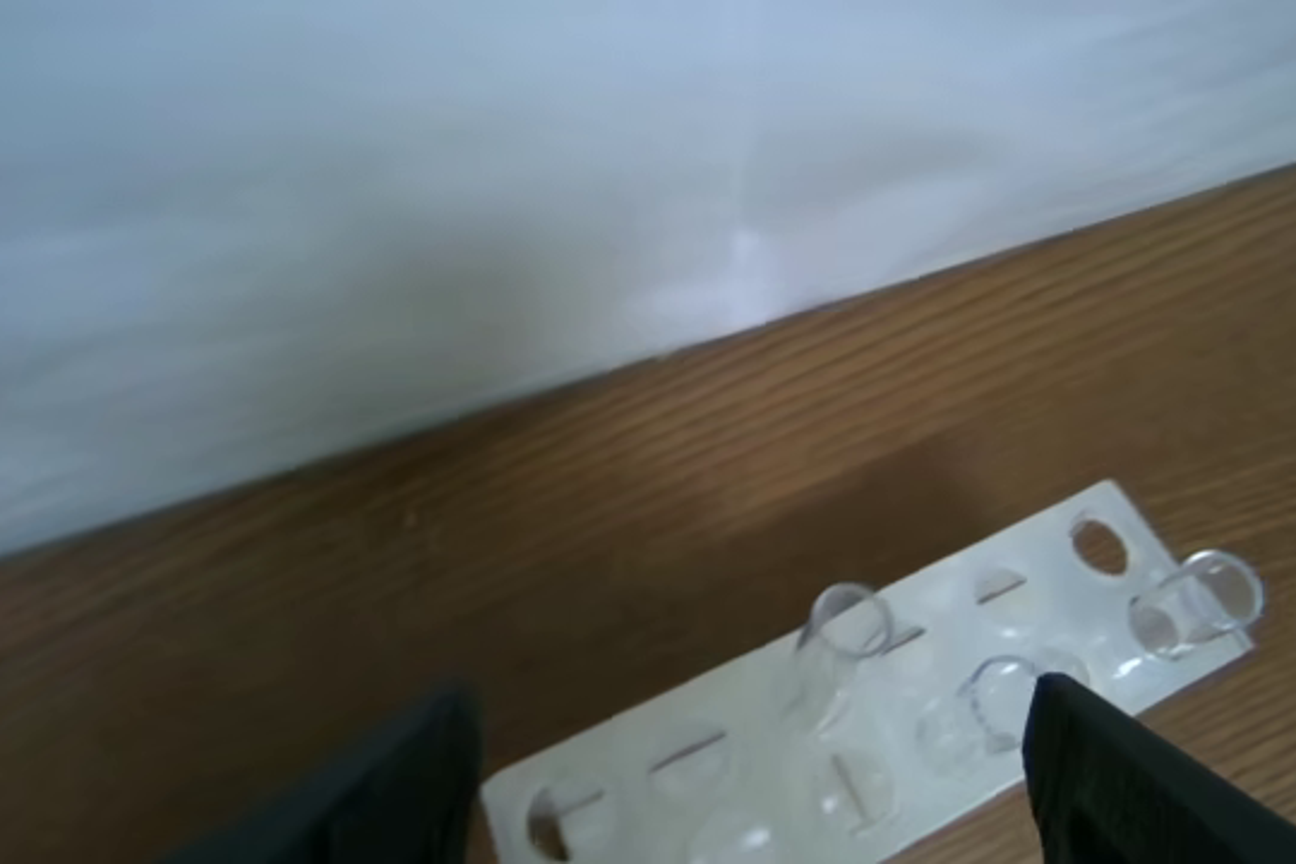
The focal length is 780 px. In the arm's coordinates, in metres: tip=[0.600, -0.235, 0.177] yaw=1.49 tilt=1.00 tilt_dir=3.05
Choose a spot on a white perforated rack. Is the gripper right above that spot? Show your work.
White perforated rack: at (687, 778)
Going straight down, the gripper lands at: (744, 797)
Error right in the picture: about -0.012 m
Error up in the picture: about 0.003 m
Picture right, in the arm's axes = (cos(yaw), sin(yaw)) = (cos(1.49), sin(1.49)) = (0.081, 0.997)
Picture up, in the arm's axes = (-sin(yaw), cos(yaw)) = (-0.997, 0.081)
Move = error right * picture right + error up * picture up = -0.012 * (0.081, 0.997) + 0.003 * (-0.997, 0.081) = (-0.004, -0.012) m
New position = tip + move = (0.600, -0.235) + (-0.004, -0.012) = (0.596, -0.247) m
Length of the move = sqrt((-0.004)^2 + (-0.012)^2) = 0.013 m
Lined up (within 0.02 m)? 0.013 < 0.02, so yes
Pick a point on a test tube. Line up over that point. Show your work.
Test tube: at (1201, 603)
Going straight down, the gripper lands at: (744, 797)
Error right in the picture: about 0.107 m
Error up in the picture: about 0.044 m
Picture right, in the arm's axes = (cos(yaw), sin(yaw)) = (cos(1.49), sin(1.49)) = (0.081, 0.997)
Picture up, in the arm's axes = (-sin(yaw), cos(yaw)) = (-0.997, 0.081)
Move = error right * picture right + error up * picture up = 0.107 * (0.081, 0.997) + 0.044 * (-0.997, 0.081) = (-0.035, 0.110) m
New position = tip + move = (0.600, -0.235) + (-0.035, 0.110) = (0.565, -0.125) m
Length of the move = sqrt((-0.035)^2 + 0.110^2) = 0.115 m
Lined up to begin with (within 0.02 m)? 0.115 >= 0.02, so no
